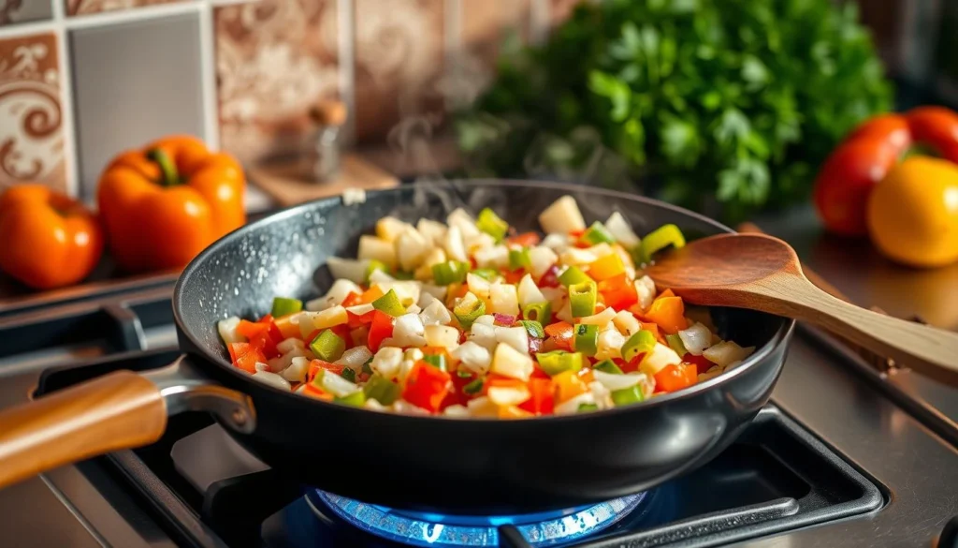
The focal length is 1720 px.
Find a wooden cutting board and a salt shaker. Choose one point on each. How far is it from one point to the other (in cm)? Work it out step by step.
Wooden cutting board: at (308, 189), depth ≈ 115.2 cm
Salt shaker: at (324, 141), depth ≈ 115.1 cm
Difference across the image ≈ 3.4 cm
Depth difference = 115.2 - 115.1 = 0.1 cm
Distance = sqrt(difference across the image^2 + depth difference^2) = sqrt(3.4^2 + 0.1^2) = 3.4 cm
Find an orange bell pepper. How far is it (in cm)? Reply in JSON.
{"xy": [169, 201], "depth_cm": 105.5}
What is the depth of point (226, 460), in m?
0.920
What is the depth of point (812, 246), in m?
1.161
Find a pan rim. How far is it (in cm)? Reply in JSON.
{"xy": [551, 419], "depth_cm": 76.4}
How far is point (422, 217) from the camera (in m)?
1.016
